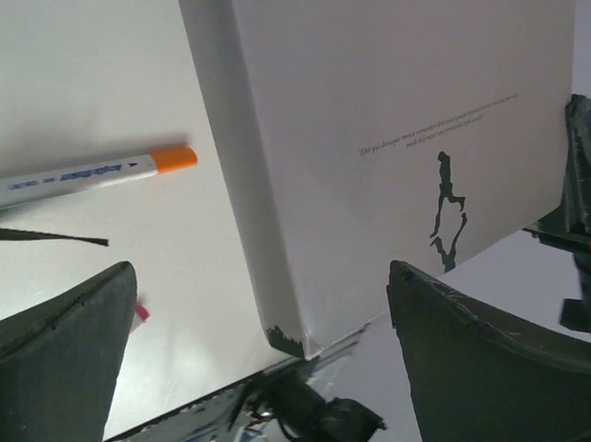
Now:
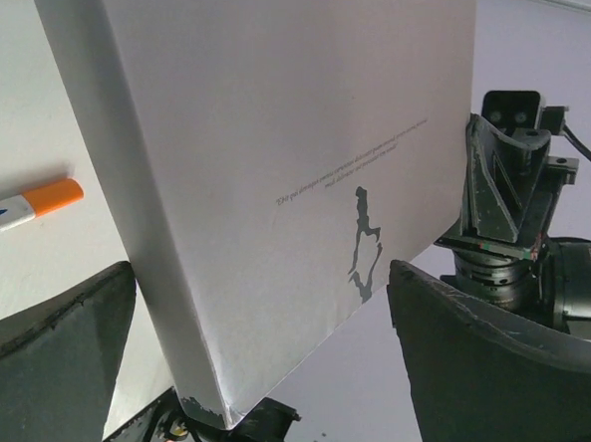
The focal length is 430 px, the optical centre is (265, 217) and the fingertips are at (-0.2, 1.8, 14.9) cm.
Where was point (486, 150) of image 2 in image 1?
out of view
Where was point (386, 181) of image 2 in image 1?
[471, 151]
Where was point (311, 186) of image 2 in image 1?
[393, 143]
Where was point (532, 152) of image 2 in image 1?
out of view
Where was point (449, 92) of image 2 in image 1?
[544, 70]
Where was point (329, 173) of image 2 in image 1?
[411, 133]
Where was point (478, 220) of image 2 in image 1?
[586, 214]
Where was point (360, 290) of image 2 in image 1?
[442, 257]
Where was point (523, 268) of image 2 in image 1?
out of view
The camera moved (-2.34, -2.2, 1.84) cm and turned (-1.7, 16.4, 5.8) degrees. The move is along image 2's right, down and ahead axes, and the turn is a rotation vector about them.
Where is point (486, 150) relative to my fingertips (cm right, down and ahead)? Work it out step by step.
Same point in image 1: out of view, so can't triangulate
Estimated depth ≈ 22.8 cm
Right of the camera ≈ 11.9 cm
Down from the camera ≈ -3.6 cm
Offset = (right, down, depth) − fingertips = (11.9, -3.6, 22.8) − (-0.2, 1.8, 14.9) = (12.1, -5.4, 7.9) cm
Would the fingertips close on that exact spot? no
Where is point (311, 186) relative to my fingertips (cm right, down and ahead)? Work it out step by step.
Same point in image 1: (393, 143)
Lens distortion: small
Without the rotation = (393, 143) rotated by (1.7, -16.4, -5.8) degrees = (258, 127)
Parallax in y = 127 − 186 = -59 px
Pixels from centre = 127 − 217 = -90 px
Depth = (focal length × move down − pixels from centre × move ahead) ÷ parallax = (430 × (-2.2) − (-90) × 1.84) ÷ (-59) = (-946 − (-165.6)) ÷ (-59) = -780.4 ÷ (-59) = 13.2 cm
Right of the camera = (x − centre x) × depth ÷ focal length = (311 − 265) × 13.2 ÷ 430 = 1.4 cm
Down from the camera = (y − centre y) × depth ÷ focal length = (186 − 217) × 13.2 ÷ 430 = -1.0 cm
Offset = (right, down, depth) − fingertips = (1.4, -1.0, 13.2) − (-0.2, 1.8, 14.9) = (1.6, -2.8, -1.7) cm
Would the fingertips close on that exact spot? no
